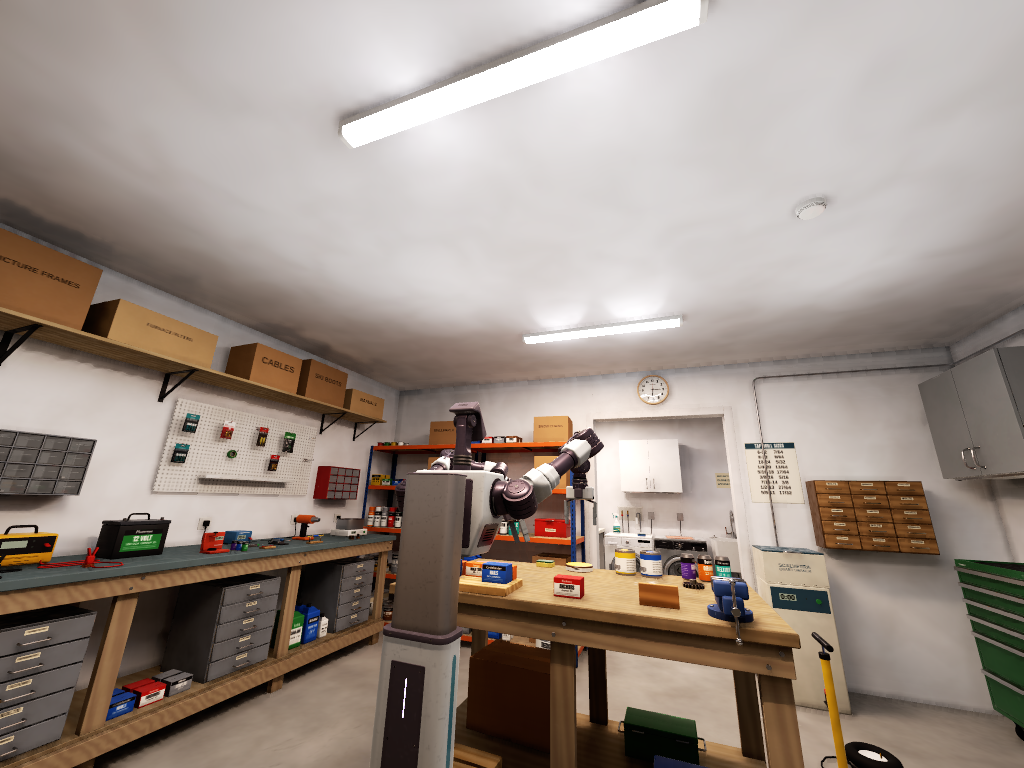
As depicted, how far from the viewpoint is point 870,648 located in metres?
2.877

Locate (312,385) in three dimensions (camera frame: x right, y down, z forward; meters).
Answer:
(-1.711, 0.013, 3.378)

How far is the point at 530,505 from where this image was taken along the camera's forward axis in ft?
4.067

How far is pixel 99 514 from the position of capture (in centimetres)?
230.0

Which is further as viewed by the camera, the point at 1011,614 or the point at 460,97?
the point at 1011,614

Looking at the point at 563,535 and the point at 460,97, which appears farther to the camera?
the point at 563,535

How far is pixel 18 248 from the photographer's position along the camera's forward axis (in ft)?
6.104

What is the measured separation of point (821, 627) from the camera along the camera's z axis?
8.799 ft

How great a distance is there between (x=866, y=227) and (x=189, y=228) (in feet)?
11.024

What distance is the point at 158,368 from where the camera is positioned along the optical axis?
8.431 ft

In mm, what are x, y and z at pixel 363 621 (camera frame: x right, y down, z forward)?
(-1292, 2066, 3427)

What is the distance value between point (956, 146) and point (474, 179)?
1.808m

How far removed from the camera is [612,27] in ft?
3.529

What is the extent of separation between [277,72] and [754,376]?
3931 mm

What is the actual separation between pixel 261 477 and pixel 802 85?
3.949m

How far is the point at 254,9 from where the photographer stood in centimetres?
110.1

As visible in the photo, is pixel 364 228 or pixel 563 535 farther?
pixel 563 535

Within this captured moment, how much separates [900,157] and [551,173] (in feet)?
4.345

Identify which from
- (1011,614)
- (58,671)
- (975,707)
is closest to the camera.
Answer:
(58,671)

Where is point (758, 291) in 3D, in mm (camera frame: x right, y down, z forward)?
(1544, -579, 2466)

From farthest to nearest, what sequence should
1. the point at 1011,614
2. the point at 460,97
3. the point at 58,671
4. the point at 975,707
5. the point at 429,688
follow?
1. the point at 975,707
2. the point at 1011,614
3. the point at 58,671
4. the point at 460,97
5. the point at 429,688

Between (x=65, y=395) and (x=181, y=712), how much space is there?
183.9cm

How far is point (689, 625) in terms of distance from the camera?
1292 mm
